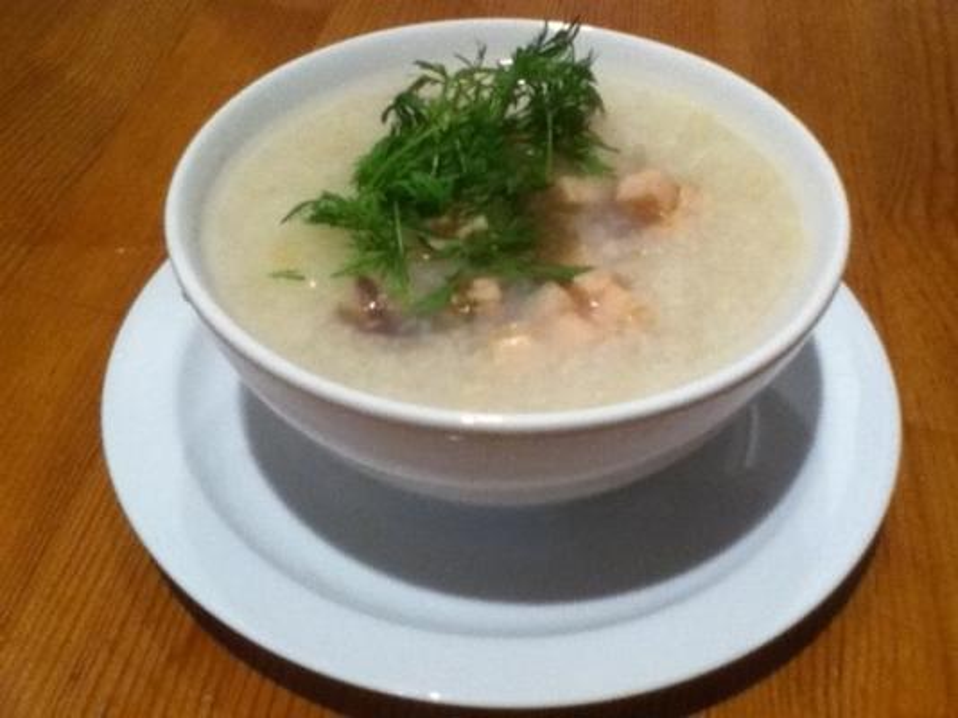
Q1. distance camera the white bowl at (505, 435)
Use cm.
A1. ~42.2 cm.

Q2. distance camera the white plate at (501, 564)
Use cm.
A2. ~47.8 cm.

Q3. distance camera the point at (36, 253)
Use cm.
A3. ~59.0 cm.

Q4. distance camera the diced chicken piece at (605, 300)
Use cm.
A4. ~47.6 cm.

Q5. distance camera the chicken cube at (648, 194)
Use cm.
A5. ~50.9 cm.

